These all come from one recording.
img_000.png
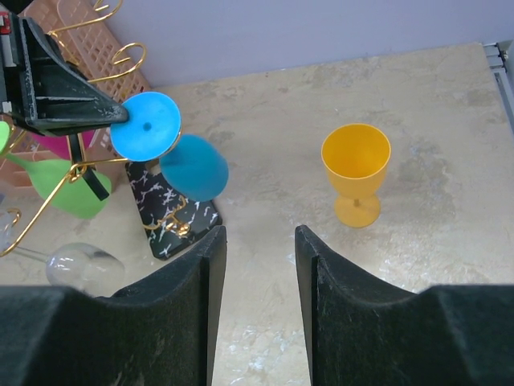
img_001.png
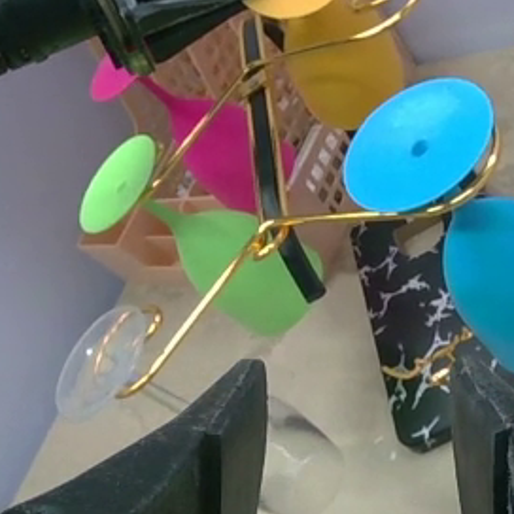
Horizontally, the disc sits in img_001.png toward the right.
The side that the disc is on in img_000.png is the left.
